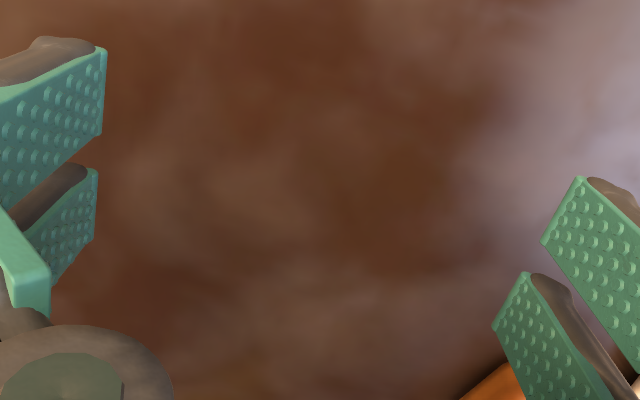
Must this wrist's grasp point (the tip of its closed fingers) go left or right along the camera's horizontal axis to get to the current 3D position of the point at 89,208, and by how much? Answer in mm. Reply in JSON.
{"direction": "left", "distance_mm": 58}

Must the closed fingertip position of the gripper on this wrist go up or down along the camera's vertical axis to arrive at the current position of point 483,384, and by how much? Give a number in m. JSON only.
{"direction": "down", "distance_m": 0.071}

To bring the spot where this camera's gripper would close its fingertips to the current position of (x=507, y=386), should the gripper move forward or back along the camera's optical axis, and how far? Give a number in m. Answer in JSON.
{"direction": "forward", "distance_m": 0.059}

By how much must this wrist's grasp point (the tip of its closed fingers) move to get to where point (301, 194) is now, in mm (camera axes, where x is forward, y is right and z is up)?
(38, -8, 3)

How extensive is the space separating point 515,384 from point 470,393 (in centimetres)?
2.2

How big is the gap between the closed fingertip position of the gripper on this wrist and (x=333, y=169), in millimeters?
36

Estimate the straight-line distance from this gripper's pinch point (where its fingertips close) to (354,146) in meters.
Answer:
0.04

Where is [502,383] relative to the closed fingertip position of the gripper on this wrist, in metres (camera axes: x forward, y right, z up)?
(0.062, 0.067, -0.067)

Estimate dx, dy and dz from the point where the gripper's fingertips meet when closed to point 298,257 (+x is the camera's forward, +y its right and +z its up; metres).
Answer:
(0.050, -0.009, -0.019)

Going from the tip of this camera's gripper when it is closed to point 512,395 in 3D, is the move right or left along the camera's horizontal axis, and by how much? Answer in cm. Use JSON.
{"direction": "right", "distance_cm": 6.8}

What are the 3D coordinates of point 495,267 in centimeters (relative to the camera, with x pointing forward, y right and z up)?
(18.1, 6.2, -2.4)

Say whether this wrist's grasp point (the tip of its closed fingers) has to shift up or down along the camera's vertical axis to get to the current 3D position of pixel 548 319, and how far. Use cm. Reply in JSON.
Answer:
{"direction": "down", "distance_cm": 2.7}

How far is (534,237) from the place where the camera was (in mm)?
175

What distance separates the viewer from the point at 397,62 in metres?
0.15

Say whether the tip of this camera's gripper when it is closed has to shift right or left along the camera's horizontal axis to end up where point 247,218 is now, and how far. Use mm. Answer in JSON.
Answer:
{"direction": "left", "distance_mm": 26}

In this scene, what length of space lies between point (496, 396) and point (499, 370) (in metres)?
0.01

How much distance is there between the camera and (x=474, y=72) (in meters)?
0.15

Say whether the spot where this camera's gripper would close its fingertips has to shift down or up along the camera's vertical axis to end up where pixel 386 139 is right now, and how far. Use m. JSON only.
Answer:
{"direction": "up", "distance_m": 0.020}

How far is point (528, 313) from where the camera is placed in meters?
0.13
